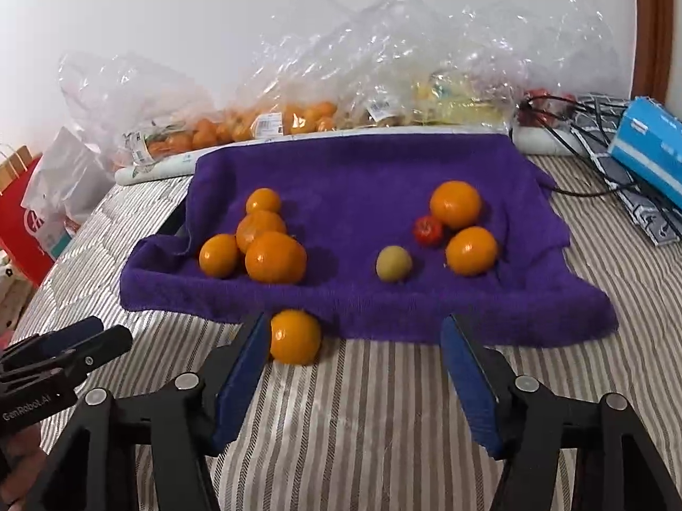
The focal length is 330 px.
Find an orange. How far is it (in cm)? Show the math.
Pixel: (472, 252)
Endpoints: (459, 232), (482, 272)
Span in the image = sqrt((482 - 459)^2 + (272 - 232)^2) = 46 px
True span ≈ 3.1 cm
Distance from the camera = focal length * true span / span in the image = 330 * 3.1 / 46 = 22.2 cm
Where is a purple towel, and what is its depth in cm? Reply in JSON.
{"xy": [353, 196], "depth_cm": 31.4}
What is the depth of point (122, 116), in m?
0.360
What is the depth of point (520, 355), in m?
0.176
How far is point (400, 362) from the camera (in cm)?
19.0
